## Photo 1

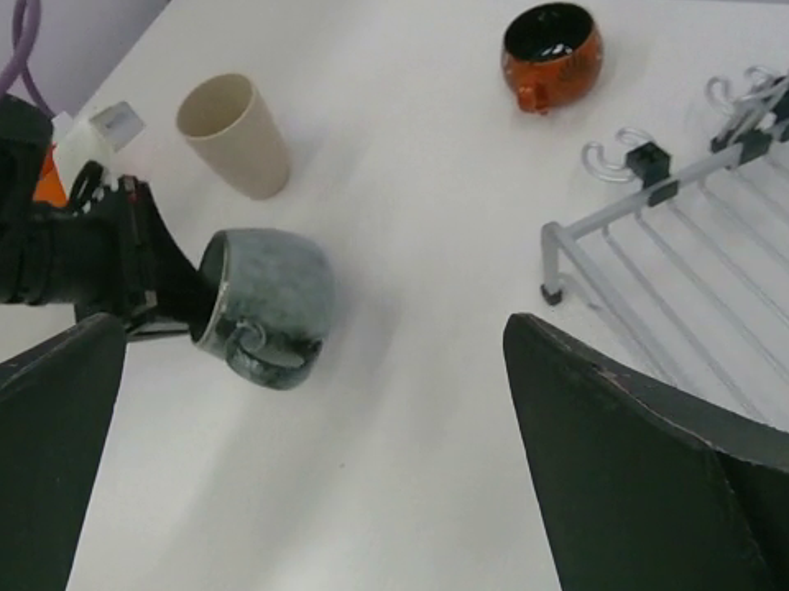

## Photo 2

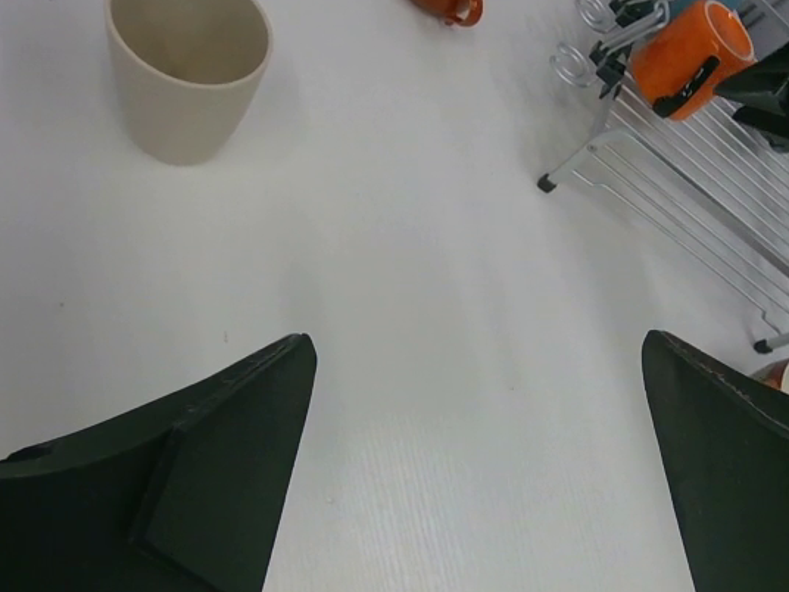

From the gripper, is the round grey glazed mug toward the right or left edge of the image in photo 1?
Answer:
Left.
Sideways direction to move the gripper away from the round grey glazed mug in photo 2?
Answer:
Right.
